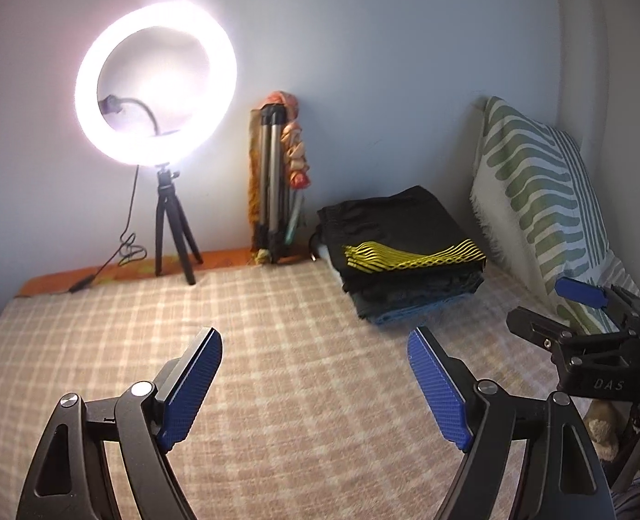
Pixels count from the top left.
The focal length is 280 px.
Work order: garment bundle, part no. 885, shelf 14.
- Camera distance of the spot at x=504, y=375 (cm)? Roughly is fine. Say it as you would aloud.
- Thirty-three centimetres
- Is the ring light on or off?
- The ring light is switched on.
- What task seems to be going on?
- Folding and stacking clothes, it seems.
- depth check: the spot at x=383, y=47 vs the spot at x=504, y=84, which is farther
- The spot at x=504, y=84
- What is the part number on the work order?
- Part no. 885.
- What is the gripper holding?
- The gripper is open and isn't holding anything.
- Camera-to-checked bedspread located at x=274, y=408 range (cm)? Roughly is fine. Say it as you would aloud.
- Twenty-nine centimetres
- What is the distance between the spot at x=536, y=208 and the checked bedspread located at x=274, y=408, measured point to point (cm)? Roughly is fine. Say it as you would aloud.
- Sixty-seven centimetres
